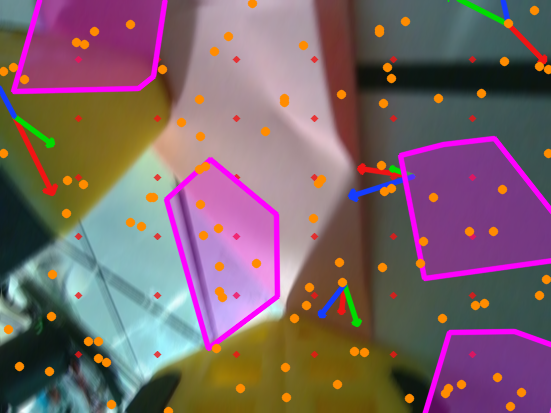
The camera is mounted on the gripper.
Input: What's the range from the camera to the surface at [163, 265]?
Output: Measured from the camera, the surface at [163, 265] is 13.0 centimeters away.
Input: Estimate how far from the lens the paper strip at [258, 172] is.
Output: From the viewpoint of this photo, the paper strip at [258, 172] is 7.6 centimeters away.
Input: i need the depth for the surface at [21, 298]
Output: In camera coordinates, the surface at [21, 298] has a depth of 41.4 centimeters.
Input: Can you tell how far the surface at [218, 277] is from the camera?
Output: The surface at [218, 277] has a depth from the camera of 10.7 centimeters.
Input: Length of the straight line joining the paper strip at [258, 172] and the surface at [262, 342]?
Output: In the real scene, the paper strip at [258, 172] and the surface at [262, 342] are separated by 3.8 centimeters, point to point.
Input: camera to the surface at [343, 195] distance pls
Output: The camera depth at the surface at [343, 195] is 6.4 centimeters.
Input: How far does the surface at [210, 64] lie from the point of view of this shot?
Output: From where the picture was taken, the surface at [210, 64] is about 7.1 centimeters away.
